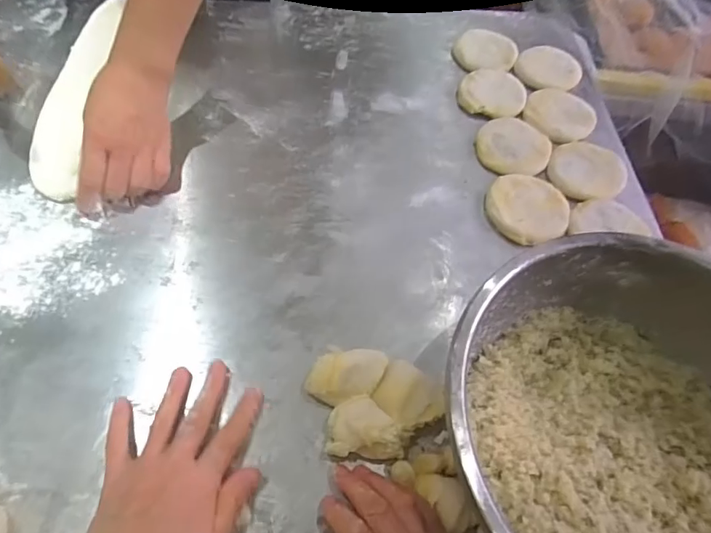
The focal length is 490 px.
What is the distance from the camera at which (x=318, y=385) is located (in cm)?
40.0

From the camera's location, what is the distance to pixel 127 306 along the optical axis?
45.5 centimetres

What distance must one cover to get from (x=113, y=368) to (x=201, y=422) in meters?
0.10

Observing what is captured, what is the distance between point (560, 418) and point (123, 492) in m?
0.33

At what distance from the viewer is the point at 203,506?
343 mm

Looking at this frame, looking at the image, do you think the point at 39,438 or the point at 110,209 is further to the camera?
the point at 110,209

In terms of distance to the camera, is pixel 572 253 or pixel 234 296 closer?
pixel 572 253

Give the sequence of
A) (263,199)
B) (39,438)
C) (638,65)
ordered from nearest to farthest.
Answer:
(39,438) → (263,199) → (638,65)

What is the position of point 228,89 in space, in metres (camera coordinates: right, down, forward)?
(-0.159, -0.222, 0.620)

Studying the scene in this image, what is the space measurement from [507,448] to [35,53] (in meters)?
0.71

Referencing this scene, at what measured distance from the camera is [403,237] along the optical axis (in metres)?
0.52

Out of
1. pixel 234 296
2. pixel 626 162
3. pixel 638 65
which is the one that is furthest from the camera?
pixel 638 65

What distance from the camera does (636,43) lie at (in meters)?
0.76

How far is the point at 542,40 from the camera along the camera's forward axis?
0.72 meters

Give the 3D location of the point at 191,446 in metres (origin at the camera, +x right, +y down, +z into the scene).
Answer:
(-0.125, 0.137, 0.375)

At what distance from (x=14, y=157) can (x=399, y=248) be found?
426 mm

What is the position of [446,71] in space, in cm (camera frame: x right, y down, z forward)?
(12.2, -26.0, 65.8)

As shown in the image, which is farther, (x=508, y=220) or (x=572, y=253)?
(x=508, y=220)

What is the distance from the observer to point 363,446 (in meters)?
0.38

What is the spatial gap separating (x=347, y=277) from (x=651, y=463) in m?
0.30

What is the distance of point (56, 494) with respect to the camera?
37.1 cm

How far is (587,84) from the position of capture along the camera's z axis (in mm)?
667

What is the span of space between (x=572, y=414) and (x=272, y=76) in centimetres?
52.0
